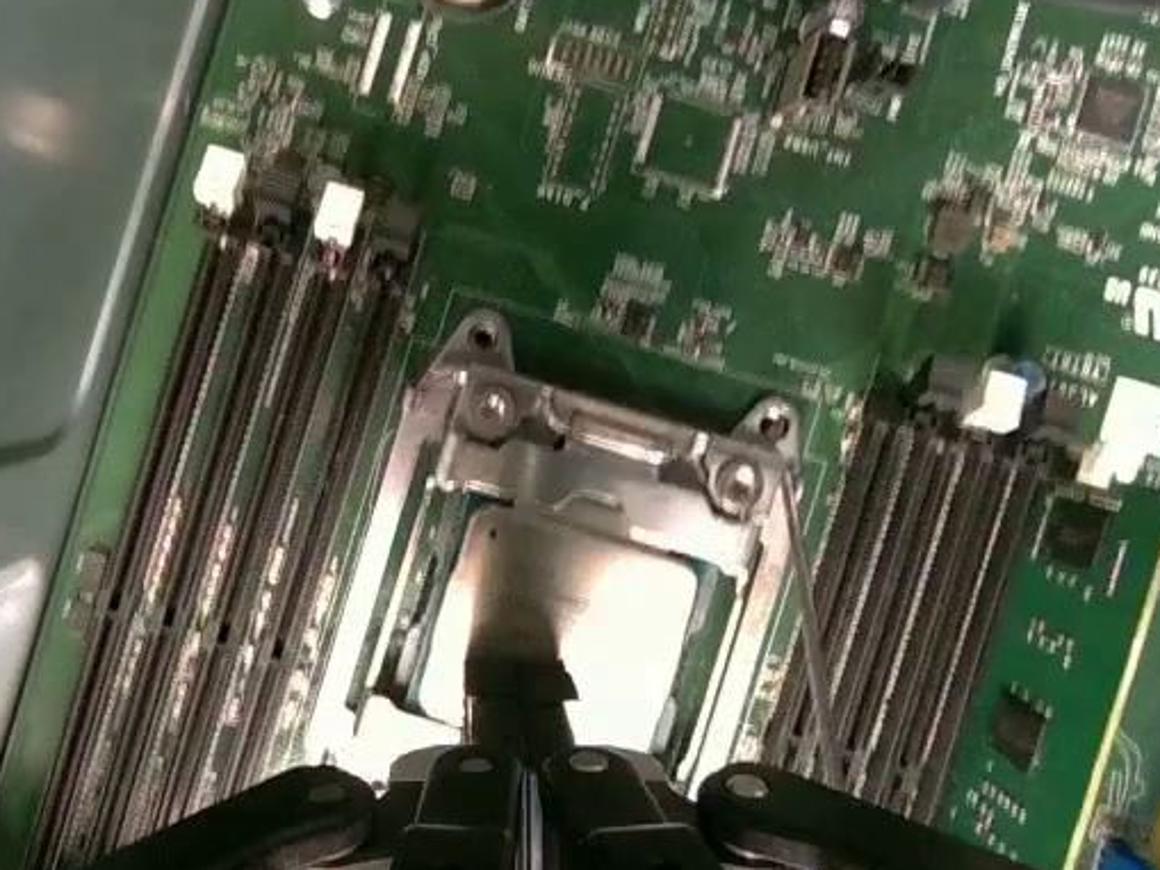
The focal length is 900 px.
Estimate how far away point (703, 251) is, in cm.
16.6
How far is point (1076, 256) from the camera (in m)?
0.17
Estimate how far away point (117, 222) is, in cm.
15.3
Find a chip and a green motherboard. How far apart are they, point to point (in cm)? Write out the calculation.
Chip: pixel (1113, 101), depth ≈ 16.5 cm
Green motherboard: pixel (739, 162), depth ≈ 16.6 cm
Difference across the image ≈ 7.1 cm
Depth difference = 16.6 − 16.5 = 0.1 cm
Distance = √(difference across the image² + depth difference²) = √(7.1² + 0.1²) = 7.1 cm
